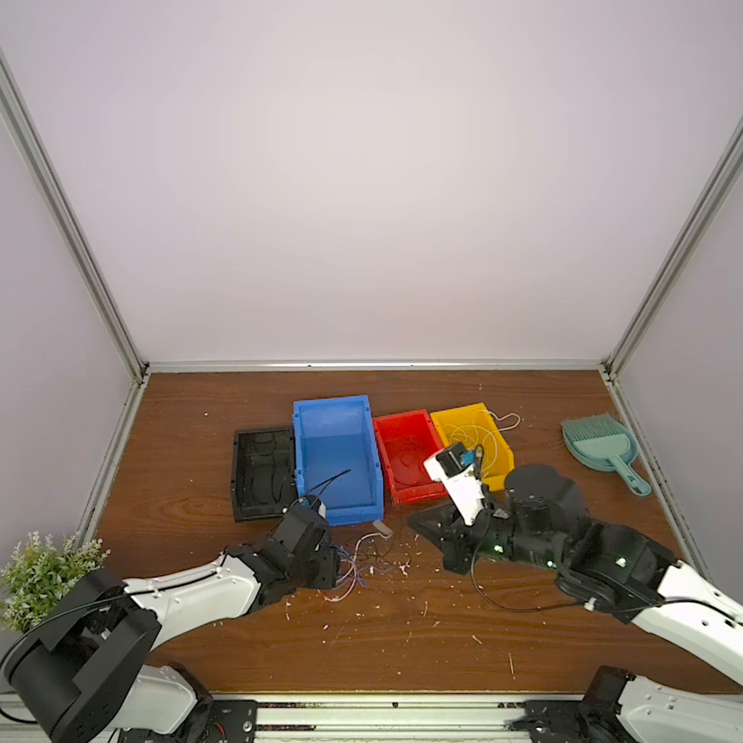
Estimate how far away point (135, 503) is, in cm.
101.8
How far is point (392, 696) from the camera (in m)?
0.786
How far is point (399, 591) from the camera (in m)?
0.882
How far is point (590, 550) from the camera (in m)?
0.511
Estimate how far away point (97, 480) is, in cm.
110.3
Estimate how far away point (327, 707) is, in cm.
78.3
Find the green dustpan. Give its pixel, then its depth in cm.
(590, 439), 108.4 cm
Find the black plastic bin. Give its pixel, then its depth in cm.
(264, 461), 106.7 cm
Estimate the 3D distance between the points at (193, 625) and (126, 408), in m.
0.820
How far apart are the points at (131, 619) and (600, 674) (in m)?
0.627
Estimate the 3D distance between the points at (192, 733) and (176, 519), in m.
0.405
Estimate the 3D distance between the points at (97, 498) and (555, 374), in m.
1.090
